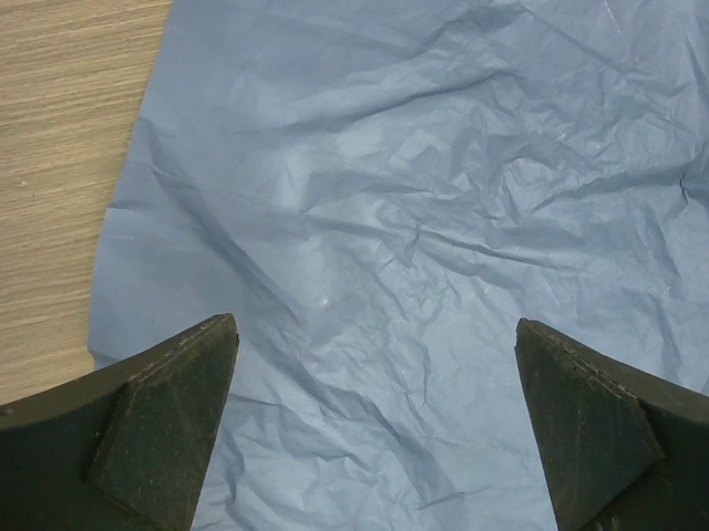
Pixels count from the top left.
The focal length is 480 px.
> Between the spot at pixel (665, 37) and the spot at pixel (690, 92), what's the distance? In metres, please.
0.043
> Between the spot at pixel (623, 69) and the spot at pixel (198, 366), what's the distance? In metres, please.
0.353
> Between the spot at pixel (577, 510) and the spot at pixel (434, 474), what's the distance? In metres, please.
0.256
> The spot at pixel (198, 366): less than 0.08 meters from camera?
No.
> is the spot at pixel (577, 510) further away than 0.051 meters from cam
Yes.
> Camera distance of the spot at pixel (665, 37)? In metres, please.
0.317
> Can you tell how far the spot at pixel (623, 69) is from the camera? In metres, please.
0.329
